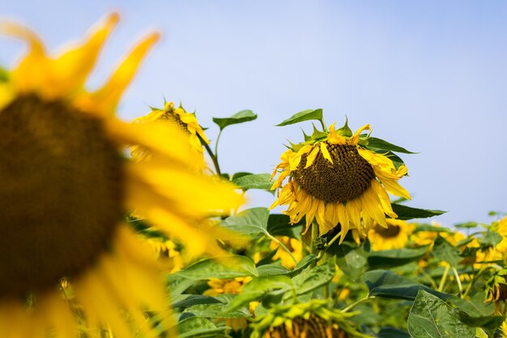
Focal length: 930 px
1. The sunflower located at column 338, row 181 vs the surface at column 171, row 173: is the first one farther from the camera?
Yes.
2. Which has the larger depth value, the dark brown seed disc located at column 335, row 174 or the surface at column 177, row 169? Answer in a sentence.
Of the dark brown seed disc located at column 335, row 174 and the surface at column 177, row 169, the one farther from the camera is the dark brown seed disc located at column 335, row 174.
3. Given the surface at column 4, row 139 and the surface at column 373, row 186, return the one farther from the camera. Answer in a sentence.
In terms of distance to the camera, between the surface at column 4, row 139 and the surface at column 373, row 186 the larger belongs to the surface at column 373, row 186.
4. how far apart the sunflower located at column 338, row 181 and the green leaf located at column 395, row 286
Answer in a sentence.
The sunflower located at column 338, row 181 and the green leaf located at column 395, row 286 sit about 0.19 m from each other.
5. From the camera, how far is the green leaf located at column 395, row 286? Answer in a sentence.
Relative to the camera, the green leaf located at column 395, row 286 sits at a depth of 1.46 m.
